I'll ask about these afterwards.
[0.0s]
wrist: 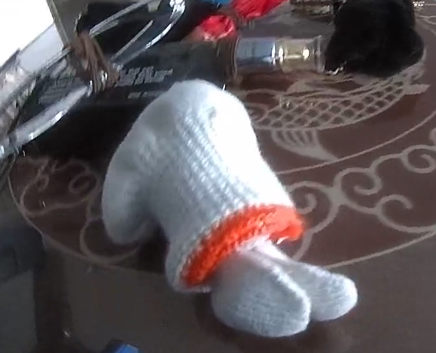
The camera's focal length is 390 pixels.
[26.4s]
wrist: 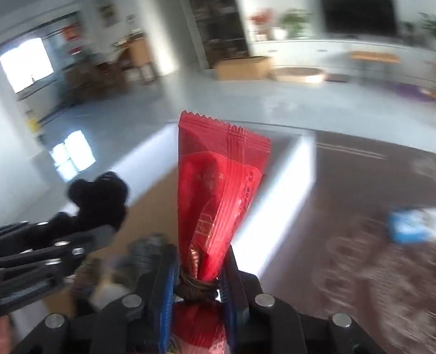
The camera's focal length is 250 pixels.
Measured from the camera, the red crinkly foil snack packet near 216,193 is 10 cm away.
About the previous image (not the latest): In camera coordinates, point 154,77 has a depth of 18 cm.
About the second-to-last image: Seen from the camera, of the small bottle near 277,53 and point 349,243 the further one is the small bottle near 277,53.
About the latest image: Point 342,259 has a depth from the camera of 30 cm.
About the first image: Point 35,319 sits 14 cm from the camera.
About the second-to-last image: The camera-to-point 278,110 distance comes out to 18 cm.
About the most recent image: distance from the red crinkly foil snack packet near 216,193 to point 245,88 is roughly 266 cm
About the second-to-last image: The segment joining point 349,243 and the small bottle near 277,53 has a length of 12 cm.
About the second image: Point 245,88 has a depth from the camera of 257 cm.
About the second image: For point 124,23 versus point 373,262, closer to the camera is point 373,262.
